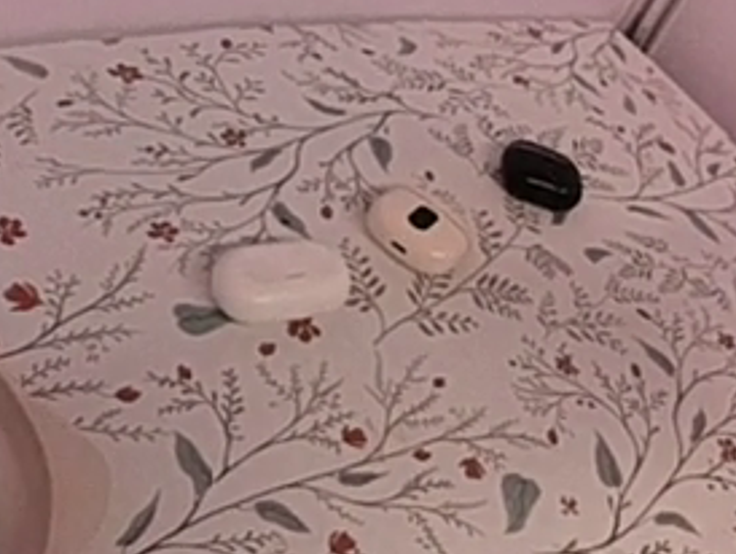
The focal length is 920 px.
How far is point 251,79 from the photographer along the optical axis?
538 millimetres

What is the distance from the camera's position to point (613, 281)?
53.1cm

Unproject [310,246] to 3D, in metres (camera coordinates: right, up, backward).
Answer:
(-0.027, 0.015, -0.431)

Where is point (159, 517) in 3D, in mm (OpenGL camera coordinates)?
(-77, -89, -327)

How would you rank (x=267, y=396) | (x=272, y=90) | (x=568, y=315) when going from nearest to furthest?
(x=267, y=396) → (x=568, y=315) → (x=272, y=90)

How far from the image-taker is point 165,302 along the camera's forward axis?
1.307 ft

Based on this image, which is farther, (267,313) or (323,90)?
(323,90)

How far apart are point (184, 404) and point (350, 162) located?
0.20m

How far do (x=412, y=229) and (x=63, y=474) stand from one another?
0.708ft

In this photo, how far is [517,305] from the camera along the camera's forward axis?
48.3cm

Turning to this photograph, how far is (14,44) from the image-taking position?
0.49m

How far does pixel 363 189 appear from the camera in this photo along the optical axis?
0.50 meters

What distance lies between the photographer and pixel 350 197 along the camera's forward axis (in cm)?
49.5

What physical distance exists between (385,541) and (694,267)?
32.4 centimetres

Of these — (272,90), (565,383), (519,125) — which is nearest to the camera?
(565,383)

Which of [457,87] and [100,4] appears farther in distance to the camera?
[457,87]

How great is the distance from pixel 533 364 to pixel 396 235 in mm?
95

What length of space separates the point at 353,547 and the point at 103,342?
133 mm

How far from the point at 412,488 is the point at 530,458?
0.217 feet

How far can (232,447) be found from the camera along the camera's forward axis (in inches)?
14.16

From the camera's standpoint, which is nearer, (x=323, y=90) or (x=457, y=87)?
(x=323, y=90)

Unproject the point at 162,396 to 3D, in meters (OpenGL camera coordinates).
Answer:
(-0.083, -0.048, -0.364)

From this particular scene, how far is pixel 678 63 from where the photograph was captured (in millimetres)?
829
